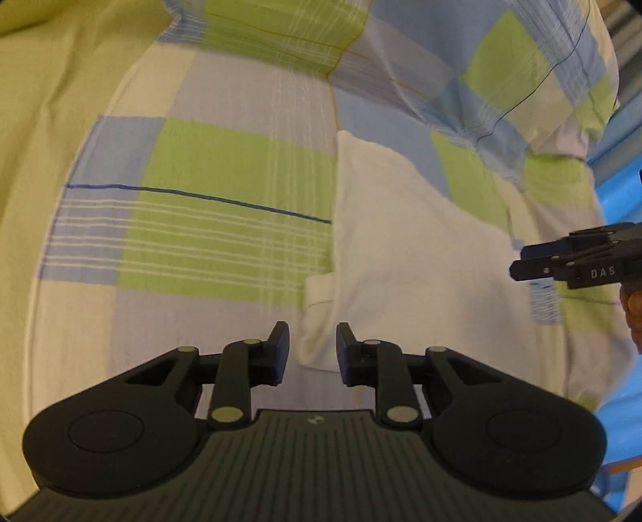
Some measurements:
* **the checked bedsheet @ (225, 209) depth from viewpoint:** 20.2cm
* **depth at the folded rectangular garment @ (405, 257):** 27.0cm
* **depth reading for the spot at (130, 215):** 17.0cm
